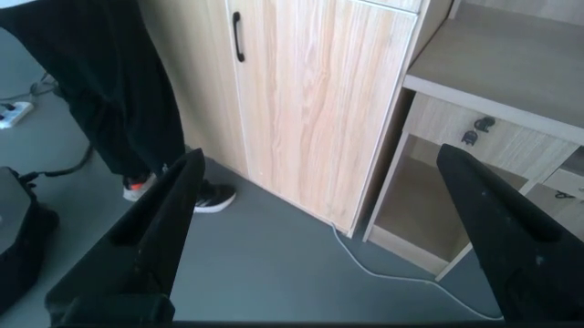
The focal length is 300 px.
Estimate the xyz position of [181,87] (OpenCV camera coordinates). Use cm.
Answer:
(-38.1, -28.4, 105.0)

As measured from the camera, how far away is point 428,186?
110.8 cm

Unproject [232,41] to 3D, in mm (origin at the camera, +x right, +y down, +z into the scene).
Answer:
(-150, -332, 780)

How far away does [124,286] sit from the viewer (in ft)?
0.236

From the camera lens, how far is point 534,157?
0.575 m

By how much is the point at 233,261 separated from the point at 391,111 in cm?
73.1

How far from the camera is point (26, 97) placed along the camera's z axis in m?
1.606

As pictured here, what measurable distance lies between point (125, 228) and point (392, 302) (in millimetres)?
1046

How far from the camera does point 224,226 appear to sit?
1135 mm

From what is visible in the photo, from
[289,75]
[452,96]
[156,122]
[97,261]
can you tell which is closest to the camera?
[97,261]

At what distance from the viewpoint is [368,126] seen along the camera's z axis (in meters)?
0.718

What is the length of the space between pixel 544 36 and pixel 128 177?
4.306ft

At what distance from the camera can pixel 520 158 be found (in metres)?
0.591

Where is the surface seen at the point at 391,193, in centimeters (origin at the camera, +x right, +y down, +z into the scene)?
(36.2, 8.8, 108.5)

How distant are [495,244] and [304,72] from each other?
676 millimetres

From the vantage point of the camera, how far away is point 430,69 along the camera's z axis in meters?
0.605

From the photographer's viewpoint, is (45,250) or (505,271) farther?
(45,250)

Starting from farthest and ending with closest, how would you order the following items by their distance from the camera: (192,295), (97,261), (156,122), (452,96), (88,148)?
(88,148) > (192,295) > (156,122) > (452,96) > (97,261)

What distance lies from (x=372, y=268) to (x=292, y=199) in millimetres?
366

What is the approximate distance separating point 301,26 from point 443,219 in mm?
786

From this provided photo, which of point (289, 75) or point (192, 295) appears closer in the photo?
point (289, 75)

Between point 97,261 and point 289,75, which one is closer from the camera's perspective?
point 97,261

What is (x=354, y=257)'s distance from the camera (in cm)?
106.1
